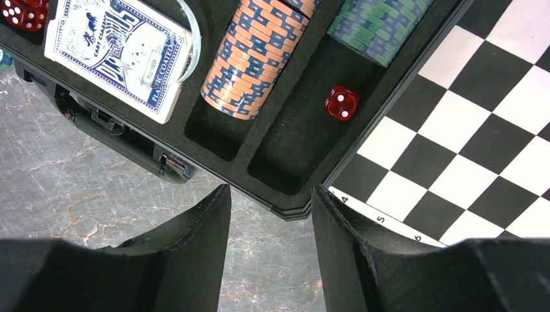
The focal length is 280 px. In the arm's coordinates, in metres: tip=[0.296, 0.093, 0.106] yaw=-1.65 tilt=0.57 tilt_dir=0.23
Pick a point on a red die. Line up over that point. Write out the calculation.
Red die: pixel (342, 101)
Going straight down, the gripper lands at: (288, 148)
Gap right in the image ≈ 0.036 m
Gap up in the image ≈ 0.039 m
Image right, in the arm's axes = (cos(yaw), sin(yaw)) = (cos(-1.65), sin(-1.65)) = (-0.079, -0.997)
Image up, in the arm's axes = (-sin(yaw), cos(yaw)) = (0.997, -0.079)
Move = gap right × image right + gap up × image up = 0.036 × (-0.079, -0.997) + 0.039 × (0.997, -0.079) = (0.036, -0.039) m
Target = tip + move = (0.296, 0.093) + (0.036, -0.039) = (0.332, 0.054) m
Distance to move = √(0.036² + (-0.039)²) = 0.053 m
Lined up before moving (within 0.02 m)? 0.053 ≥ 0.02, so no
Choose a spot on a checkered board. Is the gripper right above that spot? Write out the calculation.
Checkered board: pixel (443, 177)
Going straight down, the gripper lands at: (288, 148)
Gap right in the image ≈ 0.125 m
Gap up in the image ≈ -0.027 m
Image right, in the arm's axes = (cos(yaw), sin(yaw)) = (cos(-1.65), sin(-1.65)) = (-0.079, -0.997)
Image up, in the arm's axes = (-sin(yaw), cos(yaw)) = (0.997, -0.079)
Move = gap right × image right + gap up × image up = 0.125 × (-0.079, -0.997) + (-0.027) × (0.997, -0.079) = (-0.037, -0.122) m
Target = tip + move = (0.296, 0.093) + (-0.037, -0.122) = (0.259, -0.029) m
Distance to move = √((-0.037)² + (-0.122)²) = 0.127 m
Lined up (within 0.02 m)? 0.127 ≥ 0.02, so no
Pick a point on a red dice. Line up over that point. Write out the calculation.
Red dice: pixel (19, 14)
Going straight down, the gripper lands at: (288, 148)
Gap right in the image ≈ -0.189 m
Gap up in the image ≈ 0.093 m
Image right, in the arm's axes = (cos(yaw), sin(yaw)) = (cos(-1.65), sin(-1.65)) = (-0.079, -0.997)
Image up, in the arm's axes = (-sin(yaw), cos(yaw)) = (0.997, -0.079)
Move = gap right × image right + gap up × image up = -0.189 × (-0.079, -0.997) + 0.093 × (0.997, -0.079) = (0.108, 0.181) m
Target = tip + move = (0.296, 0.093) + (0.108, 0.181) = (0.404, 0.274) m
Distance to move = √(0.108² + 0.181²) = 0.211 m
Lined up before moving (within 0.02 m)? 0.211 ≥ 0.02, so no
